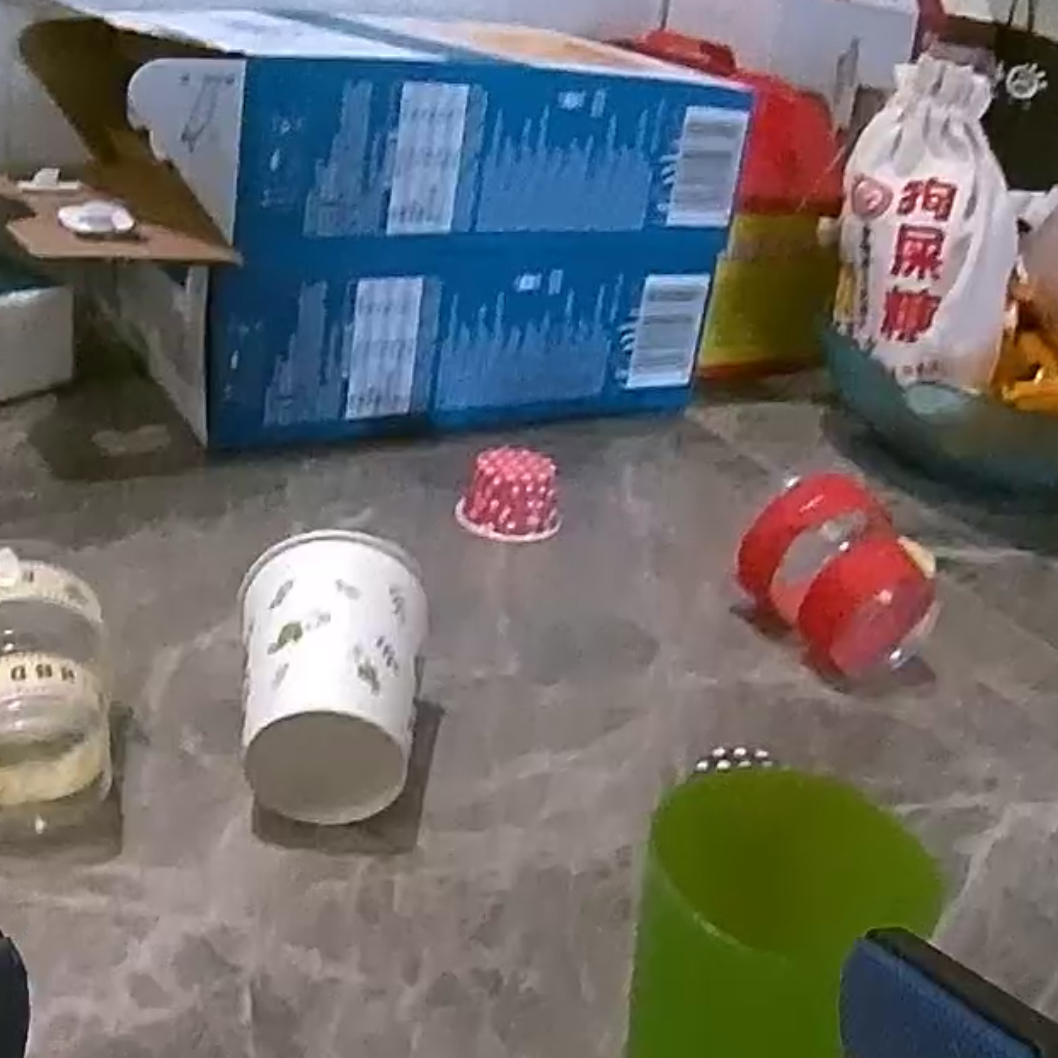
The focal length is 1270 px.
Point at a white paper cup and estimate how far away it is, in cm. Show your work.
Location: (331, 605)
Edge pixels: (333, 530), (333, 823)
Span in the image = 823 - 530 = 293 px
Physical span ≈ 9.7 cm
Distance from the camera = focal length * physical span / span in the image = 1270 * 9.7 / 293 = 42.0 cm
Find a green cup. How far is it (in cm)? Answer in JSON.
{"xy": [767, 874], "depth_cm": 31.6}
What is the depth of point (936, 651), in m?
0.535
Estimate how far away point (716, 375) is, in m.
0.792
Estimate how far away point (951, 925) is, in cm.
38.7
